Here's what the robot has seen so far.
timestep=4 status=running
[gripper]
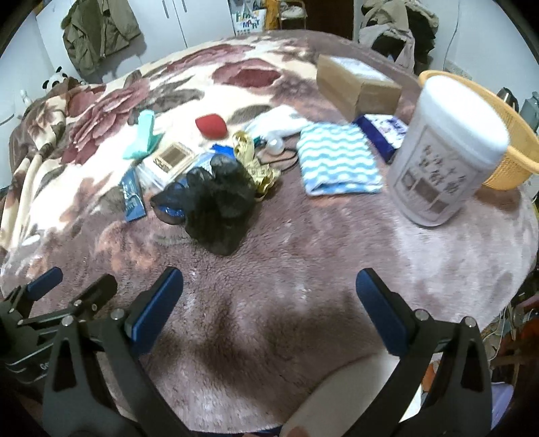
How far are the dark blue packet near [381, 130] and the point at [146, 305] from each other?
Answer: 31.9cm.
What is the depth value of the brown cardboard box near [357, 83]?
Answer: 24.2cm.
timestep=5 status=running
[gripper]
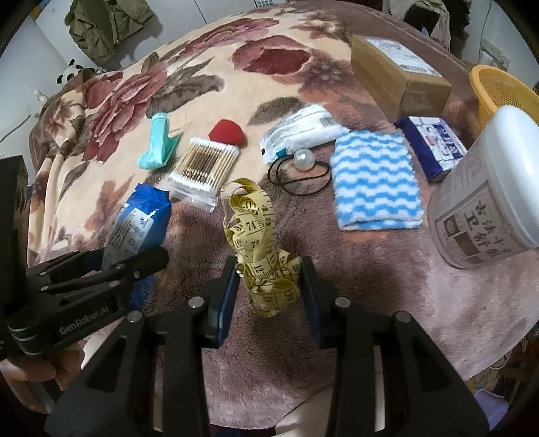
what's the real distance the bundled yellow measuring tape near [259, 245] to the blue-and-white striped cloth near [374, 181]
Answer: 12.9cm.
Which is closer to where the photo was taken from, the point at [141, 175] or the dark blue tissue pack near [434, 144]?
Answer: The dark blue tissue pack near [434, 144].
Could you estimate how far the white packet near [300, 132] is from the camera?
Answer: 21.3cm.
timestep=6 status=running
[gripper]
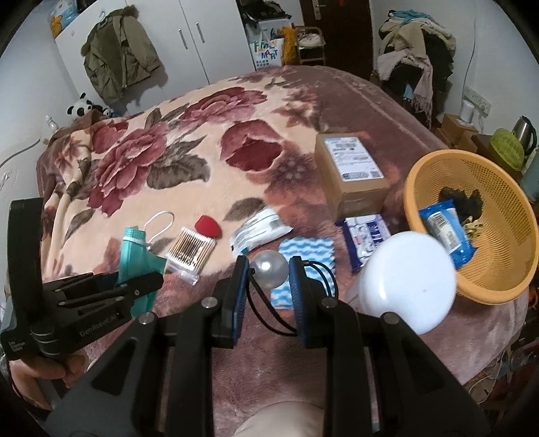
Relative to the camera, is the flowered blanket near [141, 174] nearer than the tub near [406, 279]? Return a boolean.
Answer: False
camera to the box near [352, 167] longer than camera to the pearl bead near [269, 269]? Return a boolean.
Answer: True
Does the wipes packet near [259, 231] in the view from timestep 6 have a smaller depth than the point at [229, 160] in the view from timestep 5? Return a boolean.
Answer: False
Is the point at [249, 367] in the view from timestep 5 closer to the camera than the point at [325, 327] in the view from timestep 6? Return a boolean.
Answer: False
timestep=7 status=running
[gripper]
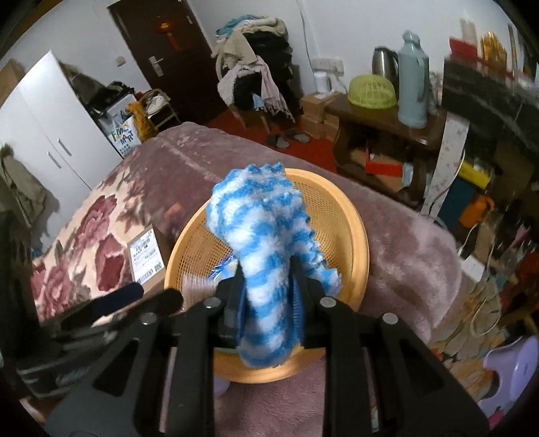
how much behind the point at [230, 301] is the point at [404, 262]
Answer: 18.0cm.
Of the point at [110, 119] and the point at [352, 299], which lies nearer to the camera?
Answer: The point at [352, 299].
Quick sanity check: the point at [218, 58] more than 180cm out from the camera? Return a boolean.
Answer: False
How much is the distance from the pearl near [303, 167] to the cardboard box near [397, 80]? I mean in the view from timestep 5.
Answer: 17.1cm.
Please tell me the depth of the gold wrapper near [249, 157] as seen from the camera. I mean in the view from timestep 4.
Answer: 21.6cm.
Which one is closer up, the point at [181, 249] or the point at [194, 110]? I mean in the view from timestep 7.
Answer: The point at [181, 249].
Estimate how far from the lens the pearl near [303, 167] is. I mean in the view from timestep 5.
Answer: 21.7cm.
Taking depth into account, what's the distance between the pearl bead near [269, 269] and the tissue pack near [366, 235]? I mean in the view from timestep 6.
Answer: 23.7cm.
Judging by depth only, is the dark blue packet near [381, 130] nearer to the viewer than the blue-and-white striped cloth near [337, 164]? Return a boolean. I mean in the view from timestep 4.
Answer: False
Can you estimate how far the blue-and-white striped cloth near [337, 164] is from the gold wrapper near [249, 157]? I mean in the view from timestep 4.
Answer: 9.4cm.
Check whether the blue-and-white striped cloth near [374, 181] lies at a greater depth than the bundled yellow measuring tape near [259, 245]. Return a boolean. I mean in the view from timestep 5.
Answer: True
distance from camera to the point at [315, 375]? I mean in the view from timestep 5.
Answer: 14.2cm.
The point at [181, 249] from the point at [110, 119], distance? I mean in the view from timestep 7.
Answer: 172.9cm.
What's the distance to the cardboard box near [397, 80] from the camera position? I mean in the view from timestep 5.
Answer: 17.6cm.
